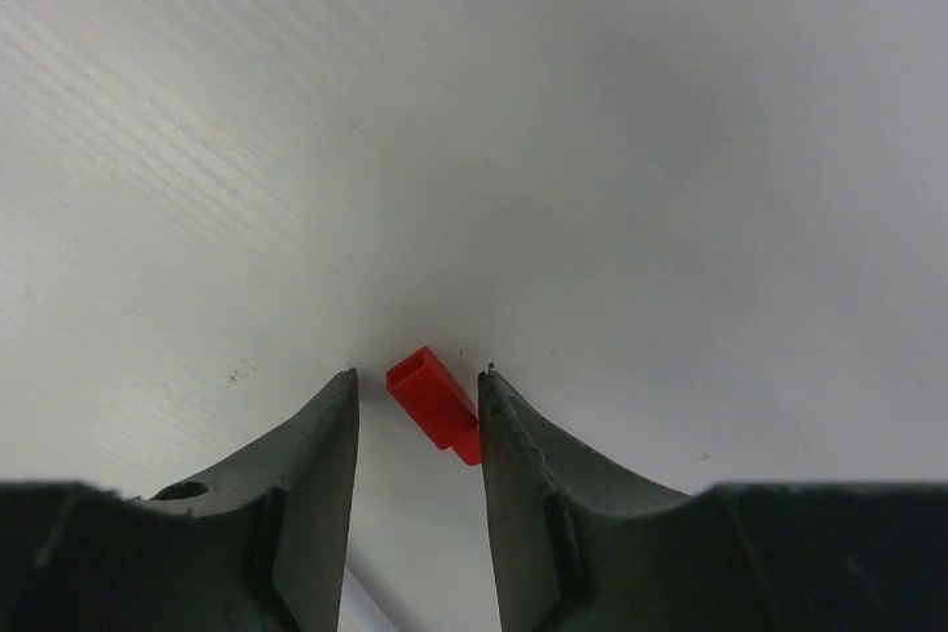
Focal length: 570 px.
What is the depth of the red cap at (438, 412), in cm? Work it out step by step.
True span ≈ 1.4 cm
Edges: (421, 427), (463, 392)
Span in the image = √((463 − 421)² + (427 − 392)²) = 55 px
Distance = focal length × true span / span in the image = 570 × 1.4 / 55 = 14.5 cm
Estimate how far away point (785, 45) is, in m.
0.128
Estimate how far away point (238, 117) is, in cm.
12.6
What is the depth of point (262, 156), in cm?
13.0
